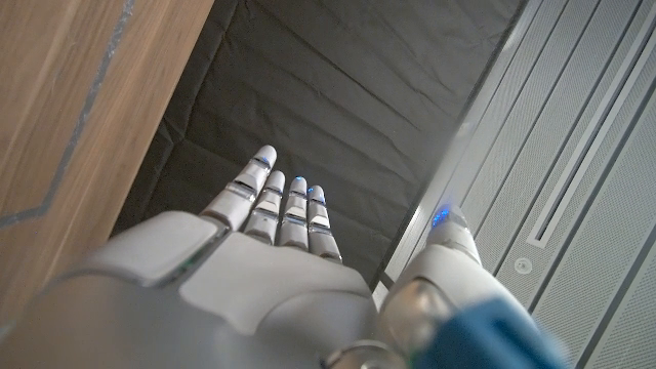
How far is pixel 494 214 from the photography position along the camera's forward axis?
133.9 centimetres

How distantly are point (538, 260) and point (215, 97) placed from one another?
144.3 centimetres

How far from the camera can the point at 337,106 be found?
2.322ft

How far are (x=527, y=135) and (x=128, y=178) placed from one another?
1869 mm

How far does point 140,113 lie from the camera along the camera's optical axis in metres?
0.499

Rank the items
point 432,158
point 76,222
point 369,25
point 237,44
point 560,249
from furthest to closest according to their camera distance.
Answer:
point 560,249 → point 432,158 → point 369,25 → point 237,44 → point 76,222

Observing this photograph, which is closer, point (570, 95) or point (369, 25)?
point (369, 25)

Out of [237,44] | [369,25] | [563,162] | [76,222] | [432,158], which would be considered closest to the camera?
[76,222]

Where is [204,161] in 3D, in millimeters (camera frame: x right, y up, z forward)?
(-355, 81, 640)

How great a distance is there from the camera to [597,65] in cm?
119.6

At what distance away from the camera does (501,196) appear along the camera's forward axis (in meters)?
1.343

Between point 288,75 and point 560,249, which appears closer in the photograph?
point 288,75

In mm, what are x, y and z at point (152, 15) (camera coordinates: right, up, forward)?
(-318, 290, 406)

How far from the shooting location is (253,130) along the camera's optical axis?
2.162 feet

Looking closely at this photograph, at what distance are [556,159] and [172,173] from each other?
1.678 m

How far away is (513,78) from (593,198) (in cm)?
101.8

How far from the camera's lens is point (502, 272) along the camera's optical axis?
1169 millimetres

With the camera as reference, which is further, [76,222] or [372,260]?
[372,260]

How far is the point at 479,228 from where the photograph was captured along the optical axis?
1.383 meters

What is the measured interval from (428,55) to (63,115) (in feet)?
2.893

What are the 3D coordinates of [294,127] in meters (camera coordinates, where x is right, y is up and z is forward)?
(-0.111, 0.180, 0.686)

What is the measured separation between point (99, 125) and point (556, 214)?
161.2 centimetres

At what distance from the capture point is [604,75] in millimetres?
1151
